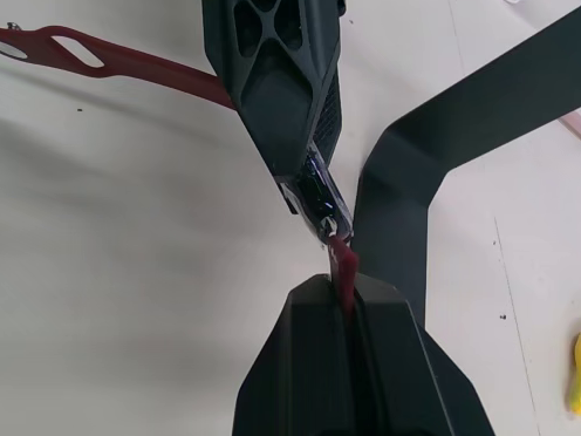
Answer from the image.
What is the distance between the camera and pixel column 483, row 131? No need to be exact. 25 cm.
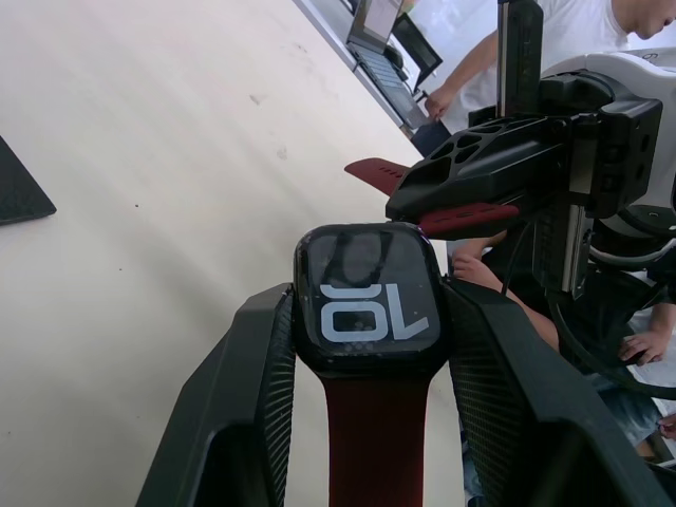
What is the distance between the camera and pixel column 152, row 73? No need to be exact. 25 cm.
